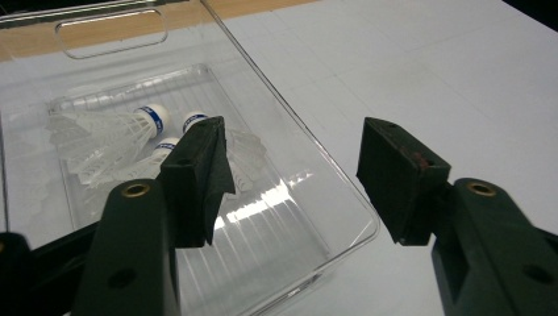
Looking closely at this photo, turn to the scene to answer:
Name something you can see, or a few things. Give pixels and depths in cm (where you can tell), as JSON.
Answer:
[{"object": "box", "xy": [263, 99], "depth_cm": 21.8}, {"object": "shuttlecocks", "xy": [112, 134]}]

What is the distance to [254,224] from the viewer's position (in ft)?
0.706

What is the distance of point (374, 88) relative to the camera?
326mm

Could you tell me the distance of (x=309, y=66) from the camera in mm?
337

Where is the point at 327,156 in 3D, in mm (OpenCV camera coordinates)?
(27, -1, 164)

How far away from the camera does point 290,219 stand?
0.221m

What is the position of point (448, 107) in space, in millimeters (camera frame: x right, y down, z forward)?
(190, -58, 321)

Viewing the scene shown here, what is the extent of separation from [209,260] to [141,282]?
155 mm

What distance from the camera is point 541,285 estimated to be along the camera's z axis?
4.9 cm

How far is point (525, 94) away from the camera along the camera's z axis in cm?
35.0

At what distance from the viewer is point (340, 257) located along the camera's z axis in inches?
5.13

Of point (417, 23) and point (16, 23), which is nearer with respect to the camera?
point (16, 23)

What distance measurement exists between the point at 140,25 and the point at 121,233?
366 mm

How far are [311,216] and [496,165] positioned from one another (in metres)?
0.199

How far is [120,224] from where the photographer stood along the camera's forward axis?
6.3 cm

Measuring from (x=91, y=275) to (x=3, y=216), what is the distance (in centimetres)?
21.4

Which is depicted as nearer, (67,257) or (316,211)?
(67,257)

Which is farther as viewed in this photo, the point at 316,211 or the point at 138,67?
the point at 138,67
